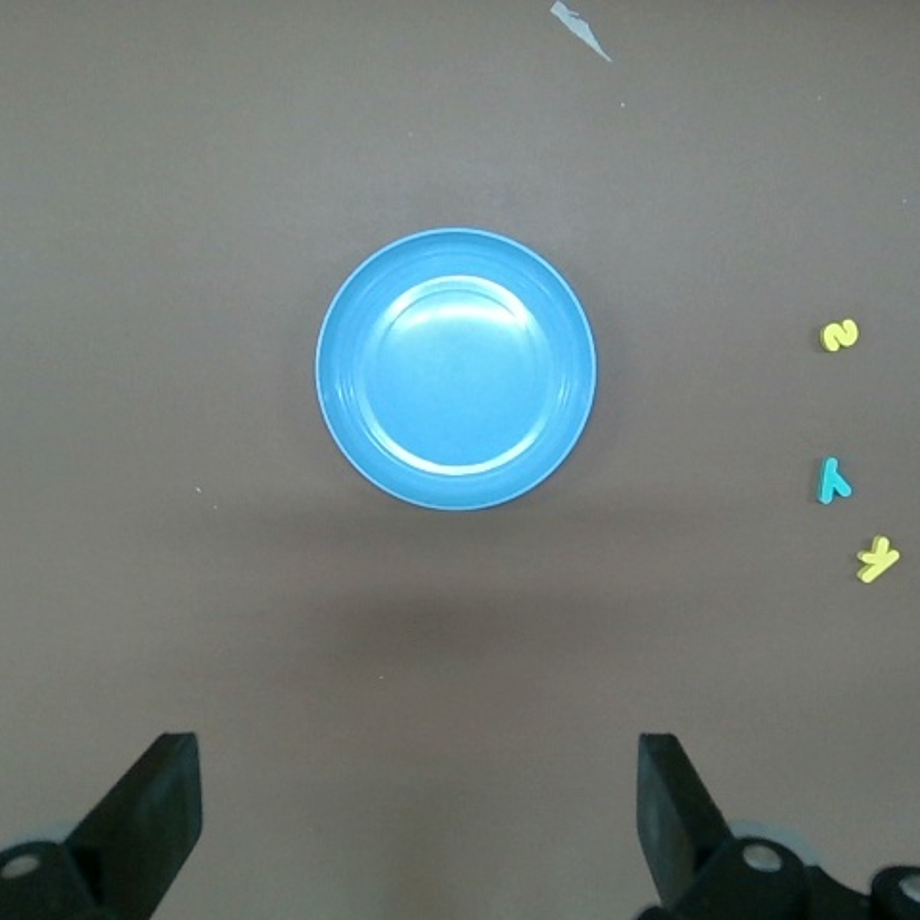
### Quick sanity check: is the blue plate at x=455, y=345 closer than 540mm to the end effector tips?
Yes

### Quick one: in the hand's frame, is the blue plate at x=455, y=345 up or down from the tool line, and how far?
117mm up

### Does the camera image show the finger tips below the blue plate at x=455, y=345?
Yes

